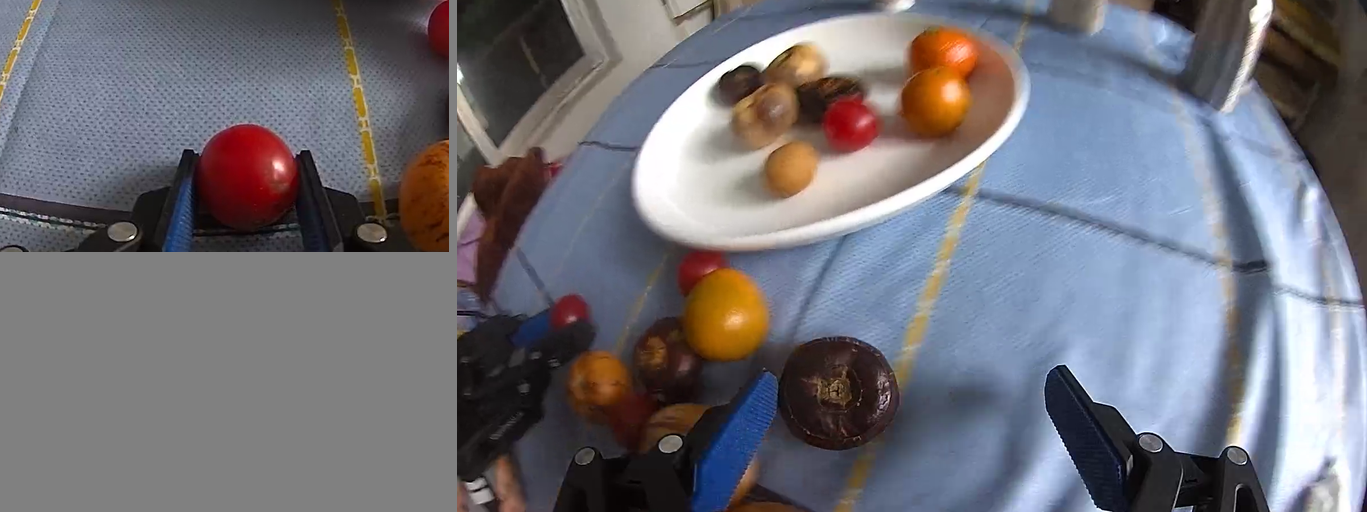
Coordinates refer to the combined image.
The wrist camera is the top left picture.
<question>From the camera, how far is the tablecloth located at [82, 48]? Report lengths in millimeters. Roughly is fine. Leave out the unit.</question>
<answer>159</answer>
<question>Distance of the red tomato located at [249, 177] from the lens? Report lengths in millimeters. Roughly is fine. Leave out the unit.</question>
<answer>99</answer>
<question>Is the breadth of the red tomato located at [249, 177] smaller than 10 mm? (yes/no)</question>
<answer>No.</answer>
